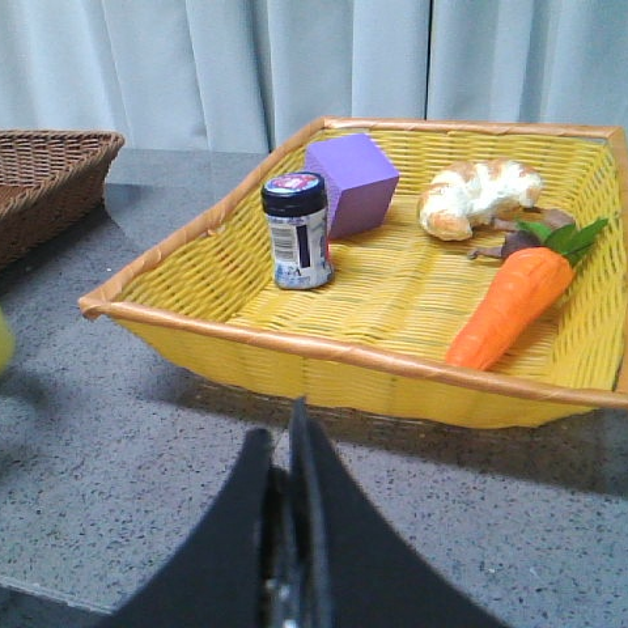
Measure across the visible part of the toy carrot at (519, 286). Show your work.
Physical size ~ 3.6 cm
Edges: (497, 273), (550, 304)
Size in the image = sqrt((550 - 497)**2 + (304 - 273)**2) = 61 px
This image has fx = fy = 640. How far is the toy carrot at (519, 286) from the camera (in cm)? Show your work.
Distance from the camera = focal length * physical size / size in the image = 640 * 3.6 / 61 = 37.8 cm
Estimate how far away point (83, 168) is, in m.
0.612
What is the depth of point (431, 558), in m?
0.288
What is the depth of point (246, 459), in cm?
9.8
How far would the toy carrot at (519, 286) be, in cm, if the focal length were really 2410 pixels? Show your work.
Distance from the camera = focal length * physical size / size in the image = 2410 * 3.6 / 61 = 142.2 cm
